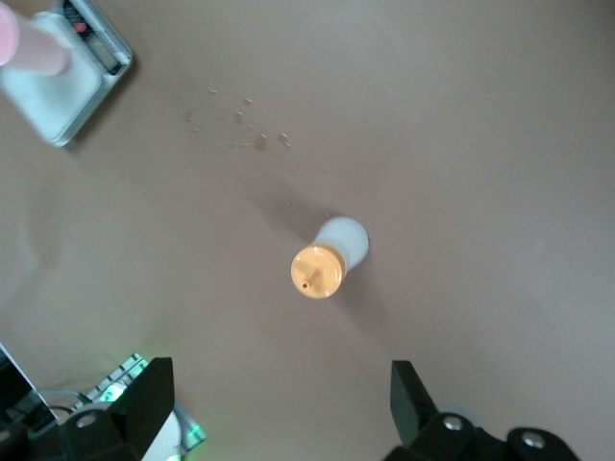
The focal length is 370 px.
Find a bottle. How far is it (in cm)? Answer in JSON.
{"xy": [321, 266], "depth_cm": 37.0}
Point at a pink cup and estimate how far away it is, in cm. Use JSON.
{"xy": [29, 48], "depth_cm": 48.3}
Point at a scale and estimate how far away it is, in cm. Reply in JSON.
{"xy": [56, 103], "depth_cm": 56.5}
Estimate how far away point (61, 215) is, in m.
0.645
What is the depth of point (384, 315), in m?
0.525
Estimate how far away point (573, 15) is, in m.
0.411
